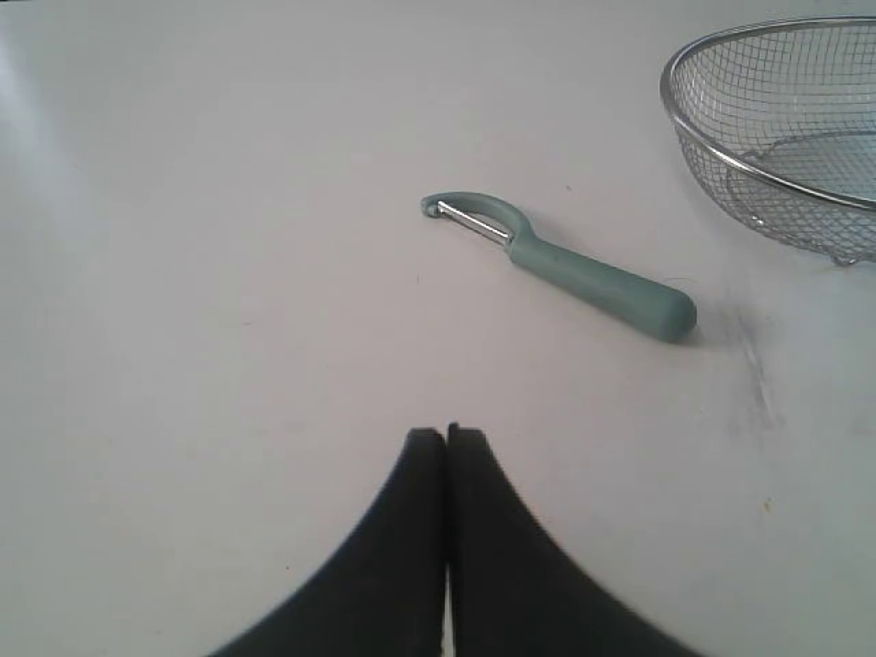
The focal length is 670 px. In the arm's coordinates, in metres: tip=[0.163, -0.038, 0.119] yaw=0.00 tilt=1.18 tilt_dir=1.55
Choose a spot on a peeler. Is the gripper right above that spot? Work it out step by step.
Peeler: pixel (555, 264)
Going straight down, the gripper lands: below the image
Error right in the image ≈ 0.062 m
Error up in the image ≈ 0.191 m
Image right, in the arm's axes = (cos(yaw), sin(yaw)) = (cos(0.00), sin(0.00)) = (1.000, 0.000)
Image up, in the arm's axes = (-sin(yaw), cos(yaw)) = (0.000, 1.000)
Move = error right × image right + error up × image up = 0.062 × (1.000, 0.000) + 0.191 × (0.000, 1.000) = (0.062, 0.191) m
Target = tip + move = (0.163, -0.038) + (0.062, 0.191) = (0.225, 0.153) m
Length of the move = √(0.062² + 0.191²) = 0.201 m
Lined up (within 0.02 m)? 0.201 ≥ 0.02, so no
